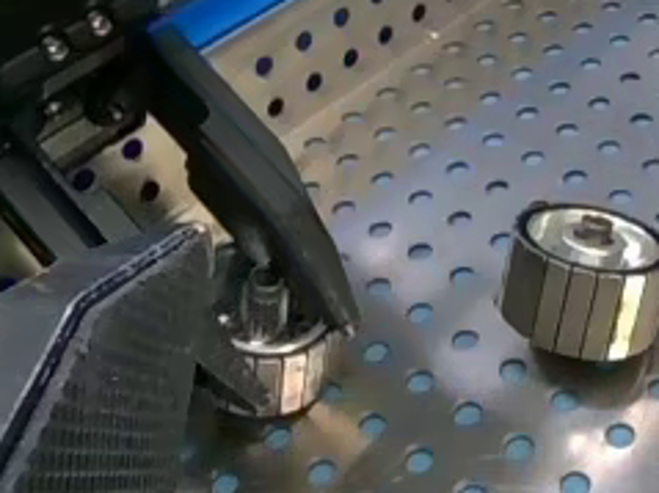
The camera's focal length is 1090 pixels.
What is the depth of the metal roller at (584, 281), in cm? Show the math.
Physical span ≈ 3.3 cm
Edges: (567, 357), (602, 209)
Span in the image = √((602 - 567)² + (357 - 209)²) = 152 px
Depth = focal length × physical span / span in the image = 1090 × 3.3 / 152 = 23.7 cm
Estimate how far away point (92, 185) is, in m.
0.275
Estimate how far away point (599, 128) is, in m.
0.306
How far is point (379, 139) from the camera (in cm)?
31.5
